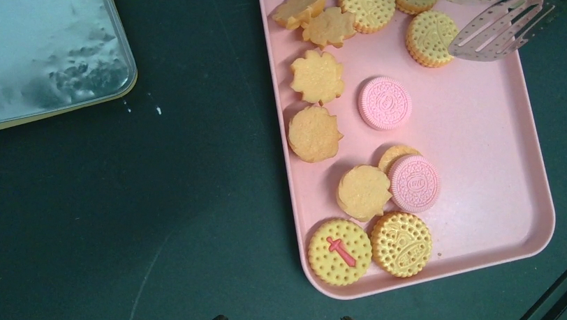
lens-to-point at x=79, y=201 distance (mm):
207
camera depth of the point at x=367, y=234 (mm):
230
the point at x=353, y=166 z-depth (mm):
238
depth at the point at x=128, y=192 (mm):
213
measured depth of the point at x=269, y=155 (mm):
231
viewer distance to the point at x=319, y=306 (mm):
223
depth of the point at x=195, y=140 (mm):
224
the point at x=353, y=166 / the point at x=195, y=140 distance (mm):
122
